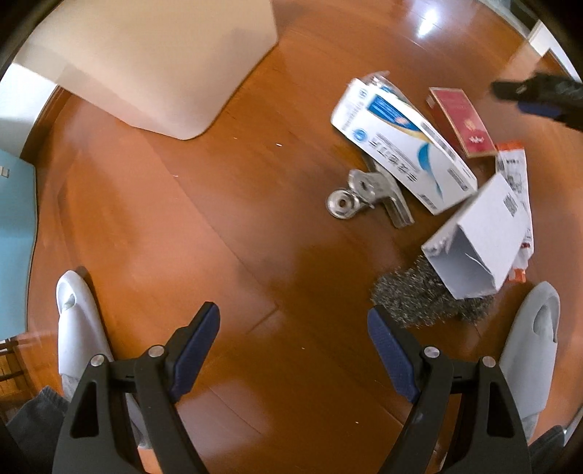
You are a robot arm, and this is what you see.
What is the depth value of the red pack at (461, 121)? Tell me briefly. Somewhere near 15.4 cm.
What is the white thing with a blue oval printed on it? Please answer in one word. Box
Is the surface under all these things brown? Yes, the surface is a reddish brown.
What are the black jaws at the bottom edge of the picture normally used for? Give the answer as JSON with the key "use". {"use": "gripping and picking up objects"}
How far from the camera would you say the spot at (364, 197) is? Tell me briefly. Its depth is about 17.6 cm.
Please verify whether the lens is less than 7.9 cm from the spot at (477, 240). Nope.
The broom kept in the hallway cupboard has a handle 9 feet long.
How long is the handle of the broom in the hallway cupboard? The broom's handle is 9 feet long.
